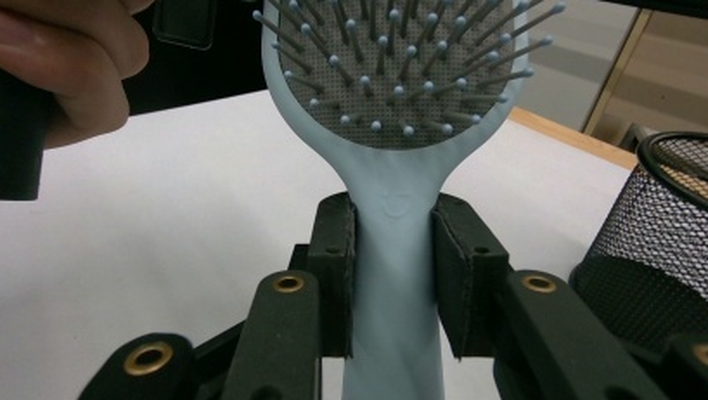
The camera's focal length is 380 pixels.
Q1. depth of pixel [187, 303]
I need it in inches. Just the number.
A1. 8.2

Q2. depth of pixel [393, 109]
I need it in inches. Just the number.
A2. 3.6

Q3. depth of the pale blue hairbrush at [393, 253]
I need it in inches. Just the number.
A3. 3.4

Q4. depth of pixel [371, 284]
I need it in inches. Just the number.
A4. 3.4

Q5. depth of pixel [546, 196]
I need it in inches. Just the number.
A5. 12.5

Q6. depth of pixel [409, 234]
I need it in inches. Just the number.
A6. 3.5

